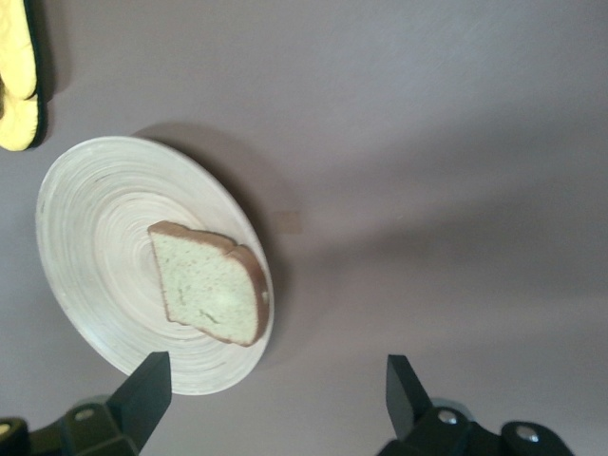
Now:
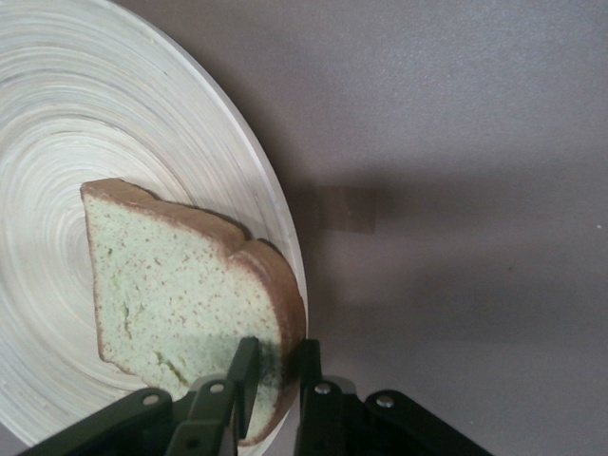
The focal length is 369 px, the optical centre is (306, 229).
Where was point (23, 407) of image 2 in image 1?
[127, 358]
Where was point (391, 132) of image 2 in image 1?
[299, 182]
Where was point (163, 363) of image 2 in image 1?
[203, 314]
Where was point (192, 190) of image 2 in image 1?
[206, 223]
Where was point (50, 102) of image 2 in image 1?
[125, 185]
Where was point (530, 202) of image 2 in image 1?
[368, 209]
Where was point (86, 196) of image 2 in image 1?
[152, 233]
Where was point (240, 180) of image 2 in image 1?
[228, 217]
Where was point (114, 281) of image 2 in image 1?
[171, 276]
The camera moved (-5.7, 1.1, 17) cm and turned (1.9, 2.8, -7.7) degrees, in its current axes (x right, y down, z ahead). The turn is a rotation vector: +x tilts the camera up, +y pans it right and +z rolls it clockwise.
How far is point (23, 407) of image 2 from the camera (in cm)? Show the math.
Match in image 1: (127, 358)
Lens distortion: small
Without the rotation = (127, 358) rotated by (-1.9, -2.8, 7.7) degrees = (85, 348)
Disparity in x = 85 - 23 = 62 px
Pixels from centre = 85 - 306 = -221 px
Depth = (focal length * move right - pixels from centre * move ahead) / disparity = (369 * (-5.7) - (-221) * 17) / 62 = (-2103.3 - (-3757)) / 62 = 1653.7 / 62 = 26.7 cm
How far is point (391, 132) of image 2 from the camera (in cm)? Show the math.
Match in image 1: (299, 182)
Lens distortion: small
Without the rotation = (299, 182) rotated by (-1.9, -2.8, 7.7) degrees = (287, 193)
Disparity in x = 287 - 391 = -104 px
Pixels from centre = 287 - 306 = -19 px
Depth = (focal length * move right - pixels from centre * move ahead) / disparity = (369 * (-5.7) - (-19) * 17) / (-104) = (-2103.3 - (-323)) / (-104) = -1780.3 / (-104) = 17.1 cm
